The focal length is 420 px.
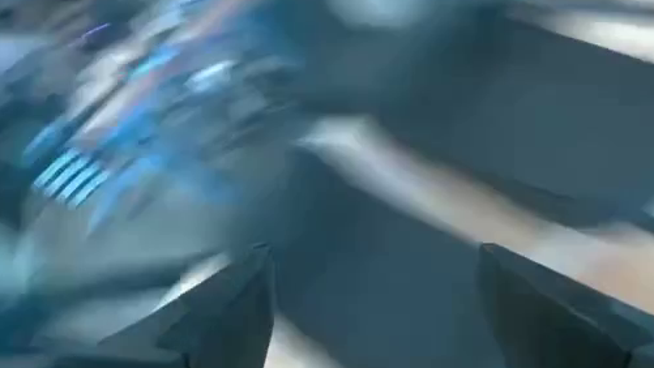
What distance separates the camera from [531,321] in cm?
8.1

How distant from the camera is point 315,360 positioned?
0.202 metres

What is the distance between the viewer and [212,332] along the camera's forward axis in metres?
0.059

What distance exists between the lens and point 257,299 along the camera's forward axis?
0.261 feet

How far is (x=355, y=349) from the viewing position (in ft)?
0.638

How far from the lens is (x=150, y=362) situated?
0.042 m

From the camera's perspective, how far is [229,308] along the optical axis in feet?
0.217

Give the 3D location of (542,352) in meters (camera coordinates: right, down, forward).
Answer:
(0.042, 0.033, 0.078)

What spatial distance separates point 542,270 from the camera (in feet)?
0.278

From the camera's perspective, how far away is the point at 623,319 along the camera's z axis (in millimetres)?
64
